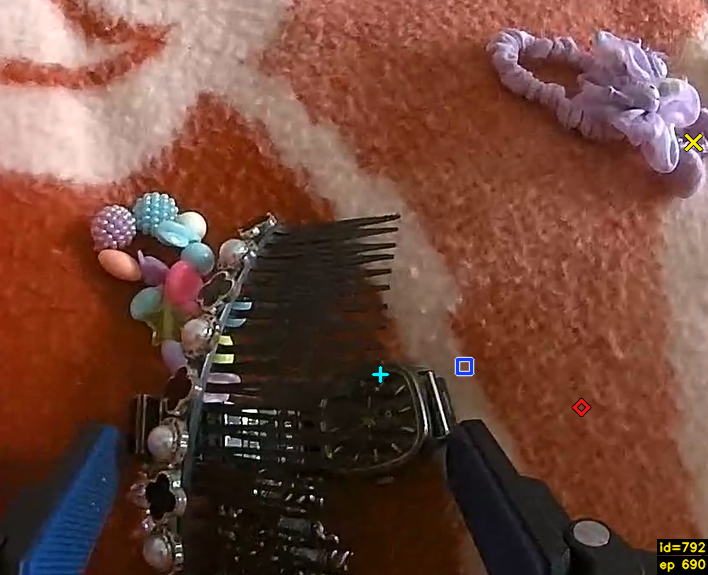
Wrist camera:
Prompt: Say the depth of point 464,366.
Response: About 135 millimeters from the camera.

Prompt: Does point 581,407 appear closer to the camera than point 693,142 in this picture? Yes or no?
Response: Yes

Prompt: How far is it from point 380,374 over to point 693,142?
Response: Roughly 137 millimeters in a straight line.

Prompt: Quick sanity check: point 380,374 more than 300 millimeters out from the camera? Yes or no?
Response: No

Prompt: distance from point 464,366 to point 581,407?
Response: Just about 34 millimeters.

